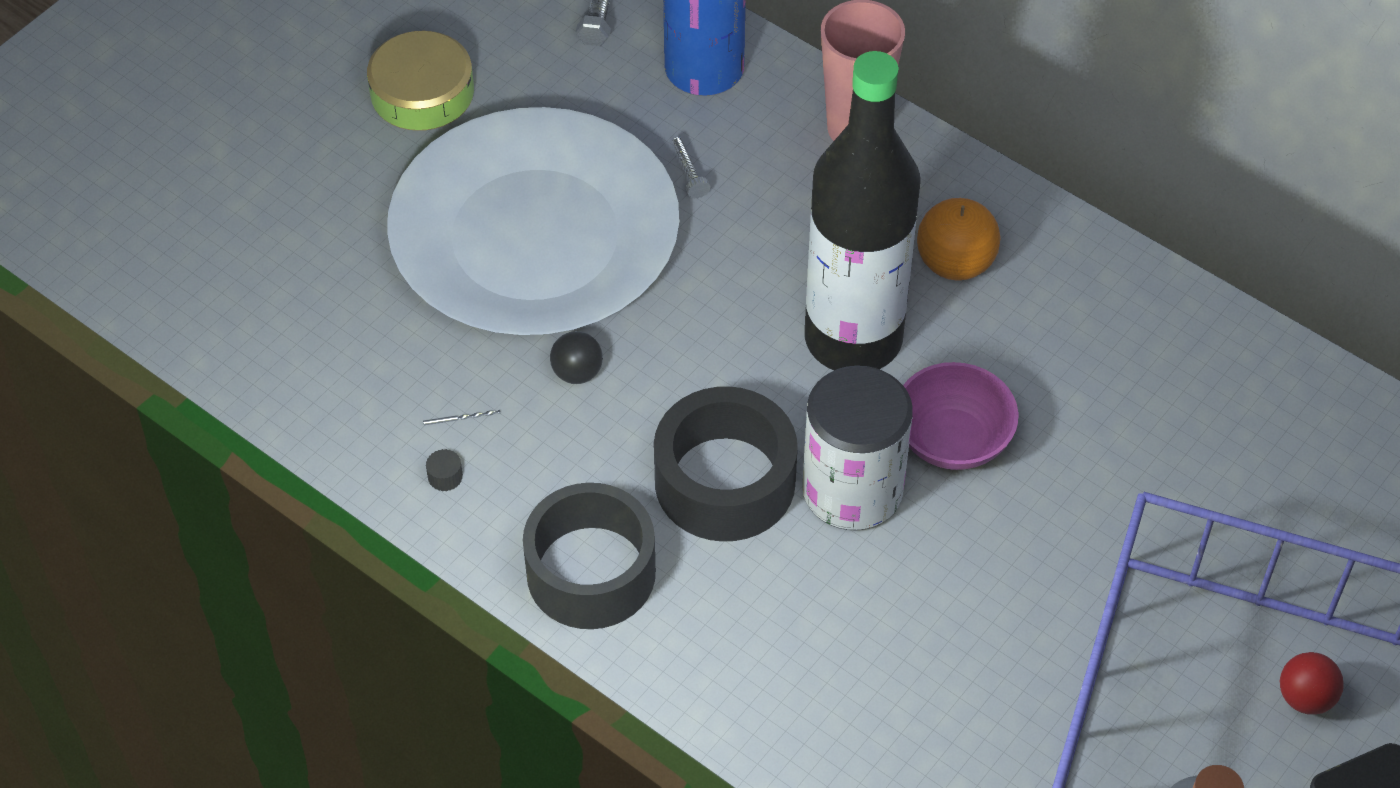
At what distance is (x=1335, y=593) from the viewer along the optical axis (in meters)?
1.733

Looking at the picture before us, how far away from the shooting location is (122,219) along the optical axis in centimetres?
197.9

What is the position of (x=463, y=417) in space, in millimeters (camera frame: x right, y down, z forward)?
(-177, 18, 1866)

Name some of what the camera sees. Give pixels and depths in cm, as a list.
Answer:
- ball (1311, 683): 169.5 cm

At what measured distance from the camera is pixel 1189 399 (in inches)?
73.92

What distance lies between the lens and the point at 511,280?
1938mm

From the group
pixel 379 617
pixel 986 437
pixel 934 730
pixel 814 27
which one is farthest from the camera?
pixel 814 27

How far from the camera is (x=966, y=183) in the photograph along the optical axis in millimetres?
1999

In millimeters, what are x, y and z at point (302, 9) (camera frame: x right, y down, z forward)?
(-336, -325, 2109)

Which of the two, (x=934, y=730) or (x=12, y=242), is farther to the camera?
(x=12, y=242)

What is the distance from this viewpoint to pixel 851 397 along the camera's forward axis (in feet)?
5.726

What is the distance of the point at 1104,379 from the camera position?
1888 millimetres

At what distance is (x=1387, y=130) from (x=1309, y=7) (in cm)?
12.6

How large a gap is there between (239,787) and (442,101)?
2.099 feet

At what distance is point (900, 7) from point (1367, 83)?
1.626 ft

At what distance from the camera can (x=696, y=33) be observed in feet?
6.518

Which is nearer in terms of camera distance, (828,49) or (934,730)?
(934,730)

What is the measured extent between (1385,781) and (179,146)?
1.054m
